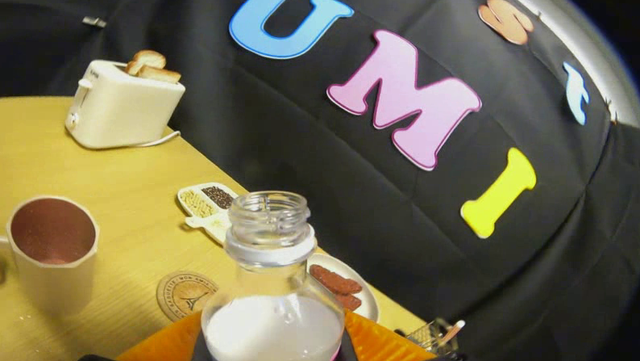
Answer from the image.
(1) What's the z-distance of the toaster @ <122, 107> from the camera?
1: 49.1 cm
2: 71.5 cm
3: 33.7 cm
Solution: 3
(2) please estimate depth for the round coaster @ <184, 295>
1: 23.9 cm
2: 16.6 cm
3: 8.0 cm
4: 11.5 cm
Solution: 1
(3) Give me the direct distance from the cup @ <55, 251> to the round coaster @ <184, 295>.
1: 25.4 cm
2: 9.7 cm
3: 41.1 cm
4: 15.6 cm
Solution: 4
